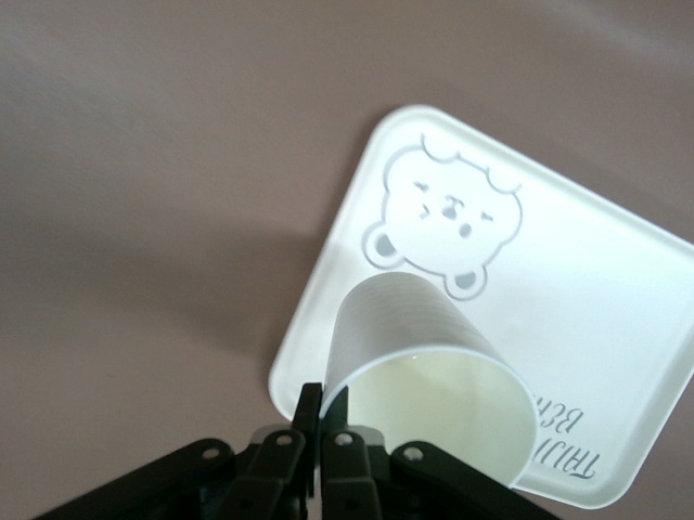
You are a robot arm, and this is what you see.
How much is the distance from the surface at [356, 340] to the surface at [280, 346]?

~138 mm

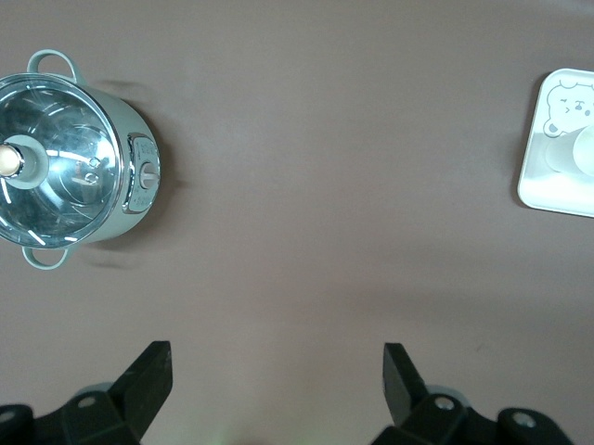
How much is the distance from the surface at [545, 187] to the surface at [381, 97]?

~304 mm

